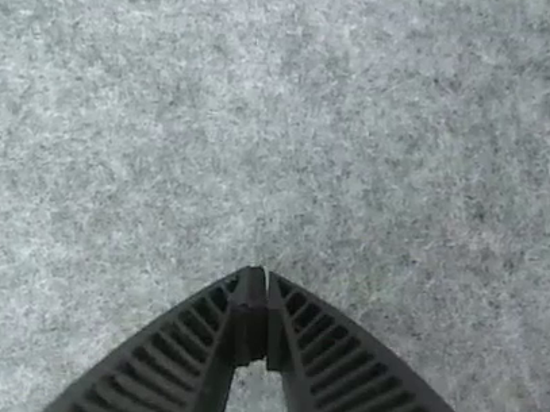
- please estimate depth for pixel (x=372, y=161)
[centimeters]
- 14.1 centimeters
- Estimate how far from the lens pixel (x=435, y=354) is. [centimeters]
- 13.6 centimeters
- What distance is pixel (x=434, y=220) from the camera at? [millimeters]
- 139 millimeters
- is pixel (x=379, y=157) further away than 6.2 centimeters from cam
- yes
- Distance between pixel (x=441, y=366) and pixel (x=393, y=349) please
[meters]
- 0.011 meters
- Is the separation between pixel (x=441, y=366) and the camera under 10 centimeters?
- no
